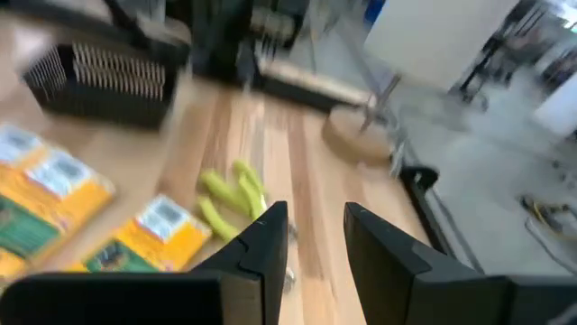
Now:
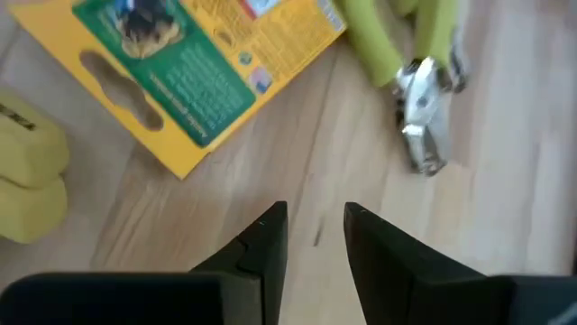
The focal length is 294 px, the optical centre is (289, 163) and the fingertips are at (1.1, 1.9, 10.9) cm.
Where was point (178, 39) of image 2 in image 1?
[125, 260]
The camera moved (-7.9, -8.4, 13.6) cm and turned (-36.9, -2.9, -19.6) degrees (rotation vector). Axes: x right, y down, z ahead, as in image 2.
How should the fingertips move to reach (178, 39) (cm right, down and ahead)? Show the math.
In image 1: (125, 260)
Lens distortion: small, but there's too little parallax to triangulate reliably
Depth ≈ 10.9 cm
Right of the camera = (x − centre x) × depth / focal length = (178 − 289) × 10.9 / 294 = -4.1 cm
Down from the camera = (y − centre y) × depth / focal length = (39 − 163) × 10.9 / 294 = -4.6 cm
From the fingertips = (right, down, depth) − fingertips = (-4.1, -4.6, 10.9) − (1.1, 1.9, 10.9) = (-5.2, -6.5, 0.0) cm
Between the fingers? no
